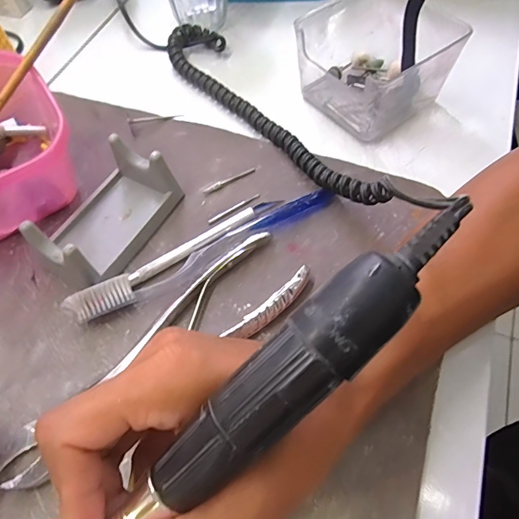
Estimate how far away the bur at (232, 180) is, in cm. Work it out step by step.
Edges: (203, 193), (254, 167)
Actual size ~ 4.3 cm
Size in the image = sqrt((254 - 203)**2 + (193 - 167)**2) = 57 px
Focal length ~ 420 px
Distance from the camera = focal length * actual size / size in the image = 420 * 4.3 / 57 = 31.7 cm
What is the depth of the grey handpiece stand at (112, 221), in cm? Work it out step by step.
Edges: (159, 152), (45, 267)
Actual size ~ 10.7 cm
Size in the image = sqrt((159 - 45)**2 + (267 - 152)**2) = 162 px
Distance from the camera = focal length * actual size / size in the image = 420 * 10.7 / 162 = 27.7 cm
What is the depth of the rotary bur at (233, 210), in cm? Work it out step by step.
Edges: (208, 223), (259, 194)
Actual size ~ 4.2 cm
Size in the image = sqrt((259 - 208)**2 + (223 - 194)**2) = 59 px
Distance from the camera = focal length * actual size / size in the image = 420 * 4.2 / 59 = 29.9 cm
